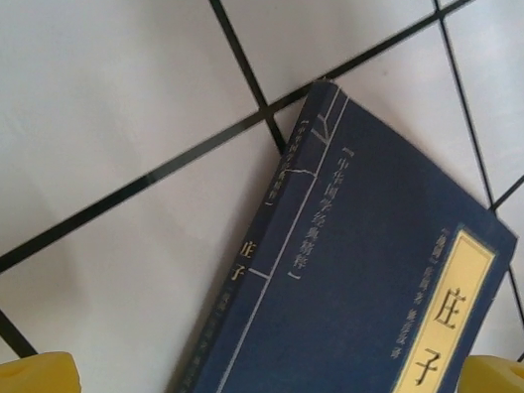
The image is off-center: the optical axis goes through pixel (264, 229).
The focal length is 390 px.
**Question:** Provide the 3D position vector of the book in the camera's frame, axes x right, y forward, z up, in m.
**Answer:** (0.039, 0.145, -0.014)

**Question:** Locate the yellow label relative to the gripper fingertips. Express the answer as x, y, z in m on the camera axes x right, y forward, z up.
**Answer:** (0.089, 0.080, 0.016)

